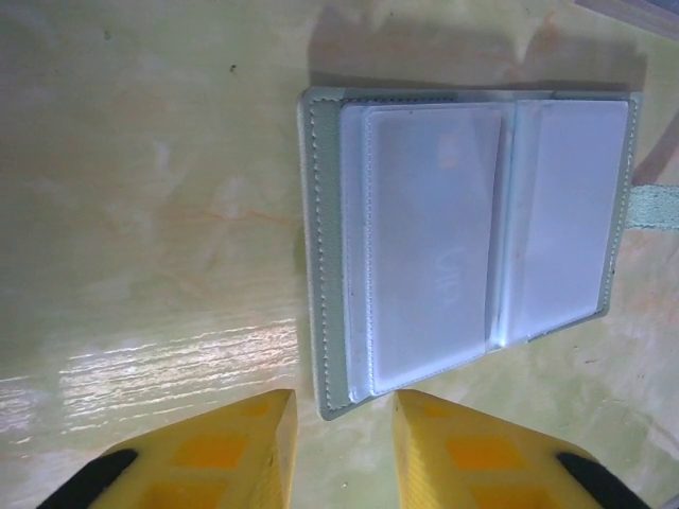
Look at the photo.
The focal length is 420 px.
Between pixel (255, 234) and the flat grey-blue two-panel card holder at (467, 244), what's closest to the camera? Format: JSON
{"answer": "pixel (255, 234)"}
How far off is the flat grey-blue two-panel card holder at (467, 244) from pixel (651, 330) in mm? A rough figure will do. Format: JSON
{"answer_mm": 177}
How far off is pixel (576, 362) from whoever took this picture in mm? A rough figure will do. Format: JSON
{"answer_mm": 214}
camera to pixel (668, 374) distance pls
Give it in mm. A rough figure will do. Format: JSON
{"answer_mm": 268}
